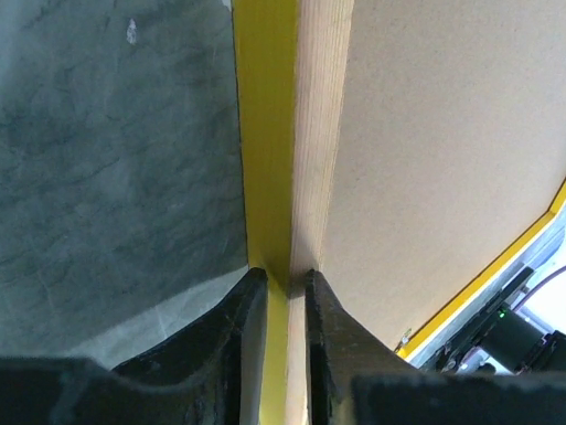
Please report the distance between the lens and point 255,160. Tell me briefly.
Roughly 12.3 cm.

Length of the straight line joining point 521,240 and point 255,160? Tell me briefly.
I'd say 35.6 cm.

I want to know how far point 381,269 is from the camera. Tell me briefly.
22.5 cm, roughly.

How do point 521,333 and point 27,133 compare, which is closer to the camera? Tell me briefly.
point 27,133

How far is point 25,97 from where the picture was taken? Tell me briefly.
Maybe 8.2 cm.

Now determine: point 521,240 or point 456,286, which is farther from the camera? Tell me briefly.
The farther one is point 521,240.

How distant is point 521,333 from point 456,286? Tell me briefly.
Estimated: 28.8 cm.

